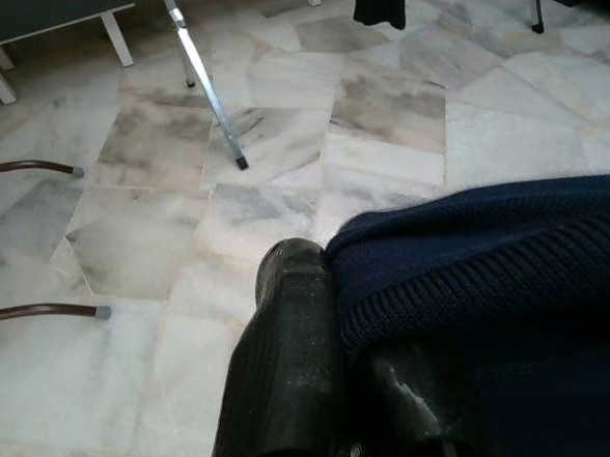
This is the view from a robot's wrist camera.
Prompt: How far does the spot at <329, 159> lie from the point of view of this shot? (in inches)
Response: Estimated at 40.5 in.

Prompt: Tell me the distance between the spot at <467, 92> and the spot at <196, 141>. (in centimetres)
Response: Approximately 75.1 cm.

